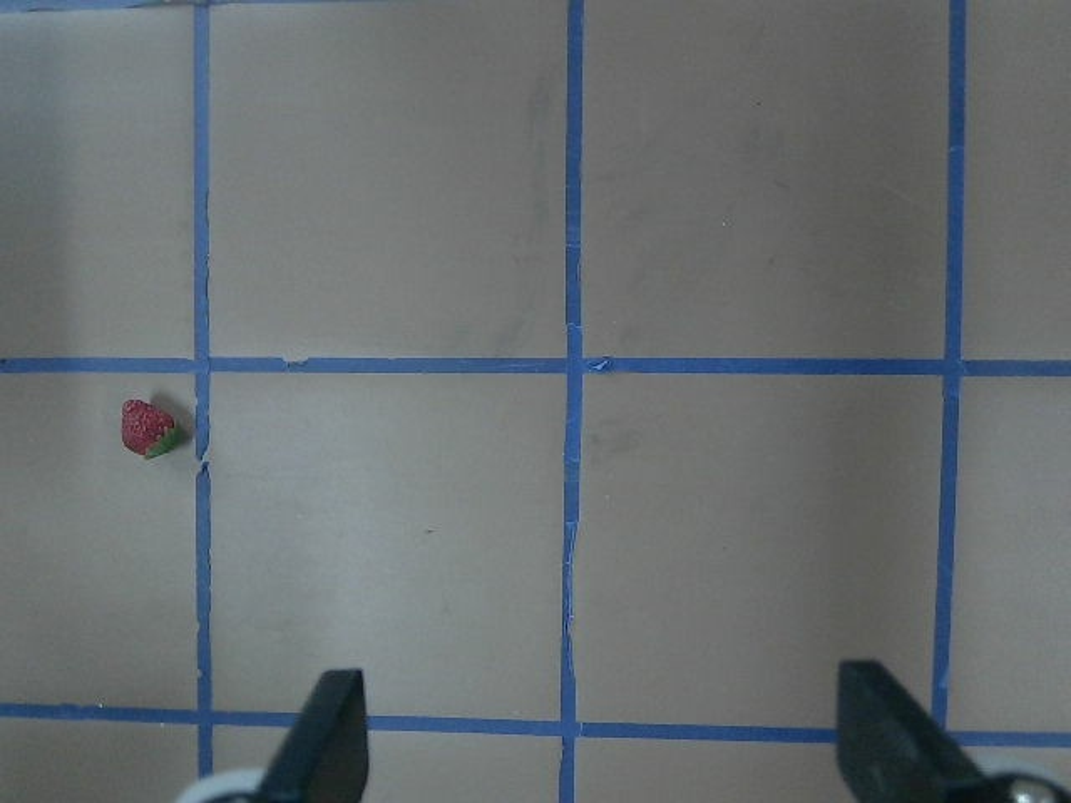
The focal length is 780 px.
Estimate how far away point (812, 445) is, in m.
0.494
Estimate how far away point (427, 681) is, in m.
0.514
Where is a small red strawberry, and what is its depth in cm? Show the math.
Pixel: (151, 430)
Edge pixels: (137, 452), (158, 410)
Apparent span = sqrt((158 - 137)**2 + (452 - 410)**2) = 47 px
Actual span ~ 2.9 cm
Depth = focal length * actual span / apparent span = 780 * 2.9 / 47 = 48.1 cm
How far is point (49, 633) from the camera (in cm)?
52.5
